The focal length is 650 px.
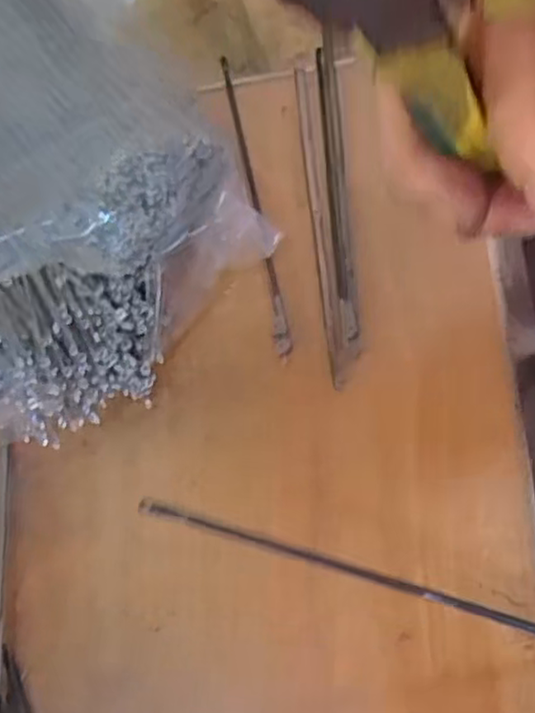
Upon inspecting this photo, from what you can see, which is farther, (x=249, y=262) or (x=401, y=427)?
(x=249, y=262)

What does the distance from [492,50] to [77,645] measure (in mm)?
230

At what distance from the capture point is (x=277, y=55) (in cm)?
39.7

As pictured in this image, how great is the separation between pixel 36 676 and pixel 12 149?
0.706 ft

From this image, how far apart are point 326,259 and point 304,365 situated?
0.051m

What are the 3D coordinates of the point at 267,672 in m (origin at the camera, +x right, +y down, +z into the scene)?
(0.000, 0.122, 0.229)

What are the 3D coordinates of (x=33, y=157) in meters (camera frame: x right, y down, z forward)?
(-0.095, -0.073, 0.292)

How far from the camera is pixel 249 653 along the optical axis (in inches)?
9.12

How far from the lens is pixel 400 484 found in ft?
0.877

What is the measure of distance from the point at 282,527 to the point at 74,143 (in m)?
0.172

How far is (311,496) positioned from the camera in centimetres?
26.8

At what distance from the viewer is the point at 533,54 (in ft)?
0.529

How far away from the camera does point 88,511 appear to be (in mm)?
274

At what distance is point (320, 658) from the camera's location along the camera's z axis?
23.0 cm

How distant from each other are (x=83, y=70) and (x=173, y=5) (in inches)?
6.07

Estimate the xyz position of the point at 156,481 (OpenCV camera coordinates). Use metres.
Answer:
(-0.048, 0.056, 0.277)

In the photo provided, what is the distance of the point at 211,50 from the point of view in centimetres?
43.3

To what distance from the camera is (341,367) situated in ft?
0.961

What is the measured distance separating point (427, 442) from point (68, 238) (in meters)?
0.166
